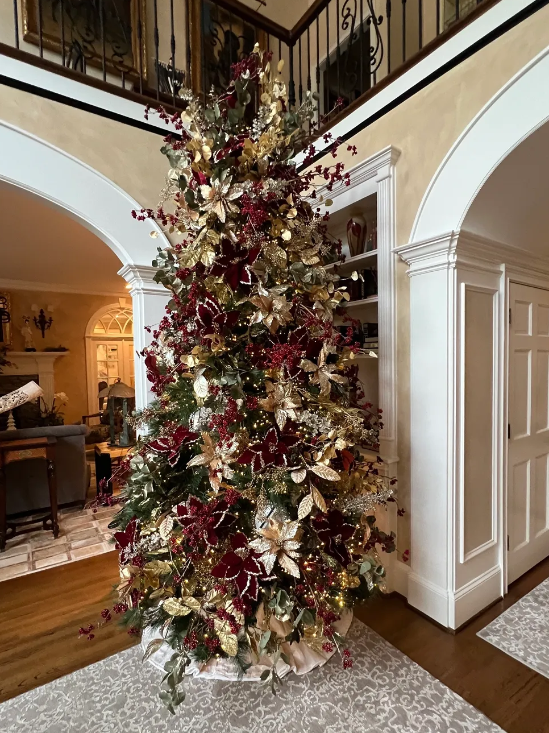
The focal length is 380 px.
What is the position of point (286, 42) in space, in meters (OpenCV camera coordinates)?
(0.09, -2.28, 2.77)

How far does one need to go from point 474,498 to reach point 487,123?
72.7 inches

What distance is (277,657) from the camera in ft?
4.51

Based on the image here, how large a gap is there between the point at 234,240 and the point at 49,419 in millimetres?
5055

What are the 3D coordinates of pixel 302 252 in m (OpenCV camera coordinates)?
(0.11, -0.45, 1.54)

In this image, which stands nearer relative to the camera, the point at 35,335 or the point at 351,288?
the point at 351,288

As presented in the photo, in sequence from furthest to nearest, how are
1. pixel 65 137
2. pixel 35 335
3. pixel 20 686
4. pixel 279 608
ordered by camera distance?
1. pixel 35 335
2. pixel 65 137
3. pixel 20 686
4. pixel 279 608

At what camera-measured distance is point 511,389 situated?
7.55 ft

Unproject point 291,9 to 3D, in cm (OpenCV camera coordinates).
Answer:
(18, -365, 404)

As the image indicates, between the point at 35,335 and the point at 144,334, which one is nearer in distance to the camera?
the point at 144,334

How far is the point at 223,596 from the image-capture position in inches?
54.3

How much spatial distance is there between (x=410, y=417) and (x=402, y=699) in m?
1.26

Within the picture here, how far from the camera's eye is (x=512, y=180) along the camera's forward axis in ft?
5.93

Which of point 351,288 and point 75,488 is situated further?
point 75,488

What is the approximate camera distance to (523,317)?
2.36 m

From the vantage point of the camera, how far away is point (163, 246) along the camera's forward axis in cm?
246

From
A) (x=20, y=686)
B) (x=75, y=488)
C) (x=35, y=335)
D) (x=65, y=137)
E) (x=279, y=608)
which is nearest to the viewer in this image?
(x=279, y=608)

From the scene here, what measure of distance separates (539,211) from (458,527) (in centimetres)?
173

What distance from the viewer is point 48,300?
250 inches

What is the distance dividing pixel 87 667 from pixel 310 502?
1482 mm

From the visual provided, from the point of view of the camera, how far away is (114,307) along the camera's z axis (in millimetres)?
7014

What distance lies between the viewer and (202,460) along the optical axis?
134 cm

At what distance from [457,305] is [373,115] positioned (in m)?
1.25
